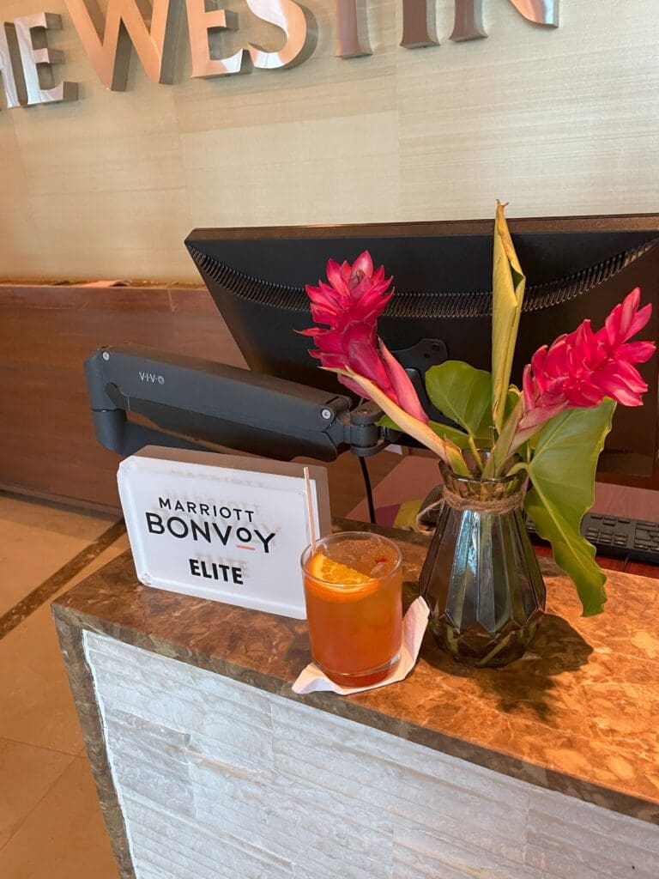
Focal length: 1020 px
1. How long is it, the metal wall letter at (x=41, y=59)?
7.2 in
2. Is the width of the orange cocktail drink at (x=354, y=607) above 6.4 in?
no
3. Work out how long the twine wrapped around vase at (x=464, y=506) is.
3.1 in
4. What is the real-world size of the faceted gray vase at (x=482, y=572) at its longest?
5.5 in
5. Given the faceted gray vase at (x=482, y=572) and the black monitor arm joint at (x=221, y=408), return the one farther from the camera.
the black monitor arm joint
